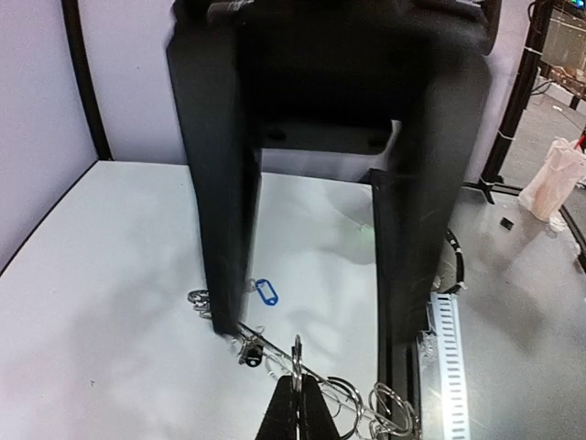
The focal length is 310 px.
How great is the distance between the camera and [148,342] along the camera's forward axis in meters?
0.387

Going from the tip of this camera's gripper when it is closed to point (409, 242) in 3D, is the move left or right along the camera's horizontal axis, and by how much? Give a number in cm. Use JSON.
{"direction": "right", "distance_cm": 2.9}

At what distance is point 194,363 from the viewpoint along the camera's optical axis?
0.371 metres

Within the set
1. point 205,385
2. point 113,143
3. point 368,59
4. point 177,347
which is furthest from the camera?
point 113,143

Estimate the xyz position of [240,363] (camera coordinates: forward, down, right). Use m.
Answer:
(0.375, 0.183, -0.062)

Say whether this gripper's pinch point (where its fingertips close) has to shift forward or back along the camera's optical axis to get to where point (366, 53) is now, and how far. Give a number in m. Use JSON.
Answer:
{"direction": "back", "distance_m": 0.018}

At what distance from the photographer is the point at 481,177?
0.658 metres

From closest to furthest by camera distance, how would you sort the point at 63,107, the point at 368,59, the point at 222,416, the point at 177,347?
1. the point at 368,59
2. the point at 222,416
3. the point at 177,347
4. the point at 63,107

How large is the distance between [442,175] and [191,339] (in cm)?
40.5

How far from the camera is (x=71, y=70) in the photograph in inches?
23.23

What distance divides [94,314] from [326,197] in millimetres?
478

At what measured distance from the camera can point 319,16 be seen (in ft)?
0.237

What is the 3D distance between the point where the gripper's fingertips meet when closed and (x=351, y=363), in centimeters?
32.6

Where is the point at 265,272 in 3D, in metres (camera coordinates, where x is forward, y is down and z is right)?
(0.488, 0.080, -0.037)

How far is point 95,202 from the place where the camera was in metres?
0.605

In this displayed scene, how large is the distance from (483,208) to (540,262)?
184 millimetres

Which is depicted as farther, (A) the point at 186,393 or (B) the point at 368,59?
(A) the point at 186,393

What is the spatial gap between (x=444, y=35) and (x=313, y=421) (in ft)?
0.343

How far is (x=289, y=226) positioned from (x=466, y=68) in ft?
1.653

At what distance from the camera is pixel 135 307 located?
16.79 inches

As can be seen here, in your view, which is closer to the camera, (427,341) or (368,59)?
(368,59)

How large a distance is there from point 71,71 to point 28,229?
1.308 feet

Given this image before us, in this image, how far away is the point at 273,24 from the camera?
72mm

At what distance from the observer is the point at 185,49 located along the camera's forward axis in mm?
71

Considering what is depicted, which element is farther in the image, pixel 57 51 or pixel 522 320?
pixel 57 51

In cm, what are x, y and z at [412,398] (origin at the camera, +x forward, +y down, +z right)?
(33.8, 22.5, 15.9)

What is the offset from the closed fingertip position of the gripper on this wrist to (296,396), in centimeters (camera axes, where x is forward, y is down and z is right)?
(-1.2, -0.4, 0.0)
